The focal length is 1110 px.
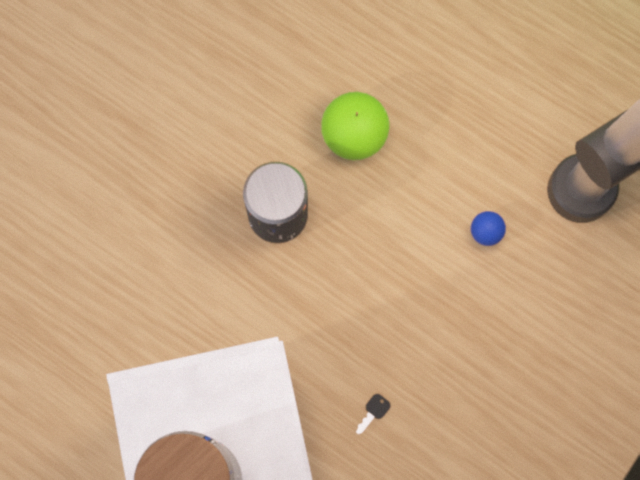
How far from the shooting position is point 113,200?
1.365 m

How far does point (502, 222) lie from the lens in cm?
132.6

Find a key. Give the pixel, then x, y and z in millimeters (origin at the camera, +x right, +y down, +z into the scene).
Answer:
[374,410], at (65, 202, 1309)

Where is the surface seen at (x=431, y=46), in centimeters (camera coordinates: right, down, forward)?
(14.3, -24.7, 141.3)

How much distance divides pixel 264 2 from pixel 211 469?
2.389ft

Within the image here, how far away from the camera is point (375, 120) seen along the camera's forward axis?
1316mm

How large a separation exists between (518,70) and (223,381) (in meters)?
0.615

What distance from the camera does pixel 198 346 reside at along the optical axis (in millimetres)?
1327

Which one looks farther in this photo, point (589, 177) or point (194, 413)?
point (589, 177)

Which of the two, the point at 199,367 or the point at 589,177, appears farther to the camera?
the point at 589,177

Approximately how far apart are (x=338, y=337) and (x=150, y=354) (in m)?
0.226

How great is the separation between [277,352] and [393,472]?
33.1cm

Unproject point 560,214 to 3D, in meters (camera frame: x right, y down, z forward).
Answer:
(0.296, -0.031, 1.358)

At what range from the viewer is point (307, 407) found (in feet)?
4.304

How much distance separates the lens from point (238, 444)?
3.348 ft

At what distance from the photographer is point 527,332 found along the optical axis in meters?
1.334

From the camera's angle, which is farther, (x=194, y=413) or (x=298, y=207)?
(x=298, y=207)

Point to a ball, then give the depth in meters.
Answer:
(488,228), 1.318 meters

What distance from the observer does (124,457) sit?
40.04 inches
